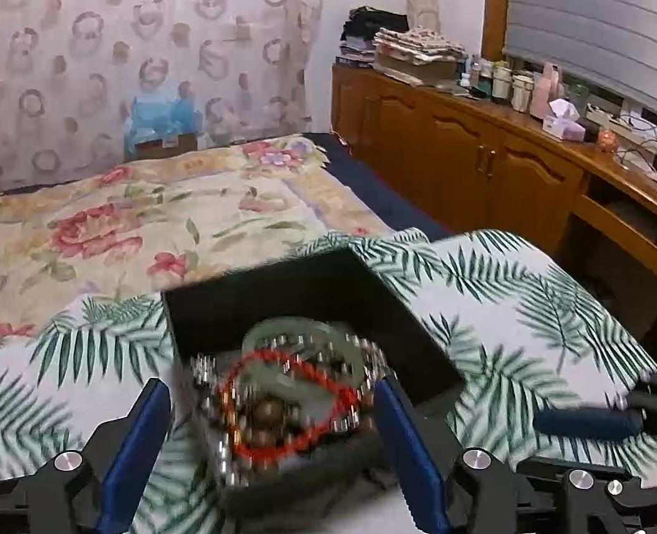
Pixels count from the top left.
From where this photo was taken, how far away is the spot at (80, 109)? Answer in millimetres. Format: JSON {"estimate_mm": 1470}
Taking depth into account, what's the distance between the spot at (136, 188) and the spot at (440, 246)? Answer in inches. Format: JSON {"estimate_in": 39.5}
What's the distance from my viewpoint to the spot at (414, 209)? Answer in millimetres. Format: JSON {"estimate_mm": 1089}
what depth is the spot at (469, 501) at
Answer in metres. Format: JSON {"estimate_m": 0.068}
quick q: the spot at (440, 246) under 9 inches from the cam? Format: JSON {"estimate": false}
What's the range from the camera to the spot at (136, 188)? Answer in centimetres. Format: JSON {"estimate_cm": 106.3}
